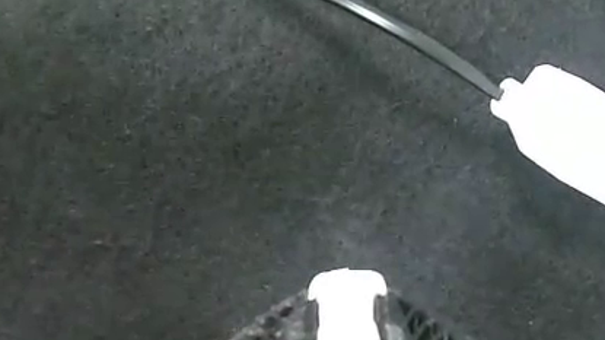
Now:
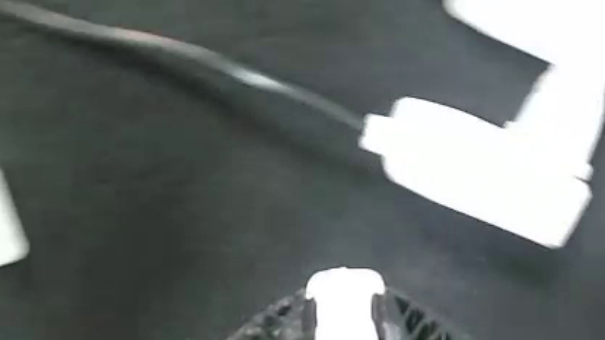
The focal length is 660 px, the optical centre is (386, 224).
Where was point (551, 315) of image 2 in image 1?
out of view
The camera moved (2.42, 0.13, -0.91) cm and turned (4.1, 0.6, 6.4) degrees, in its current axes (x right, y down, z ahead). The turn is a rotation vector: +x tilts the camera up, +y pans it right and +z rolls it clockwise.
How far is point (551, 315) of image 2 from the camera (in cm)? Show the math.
In image 1: out of view, so can't triangulate
Depth by eye ≈ 20.7 cm
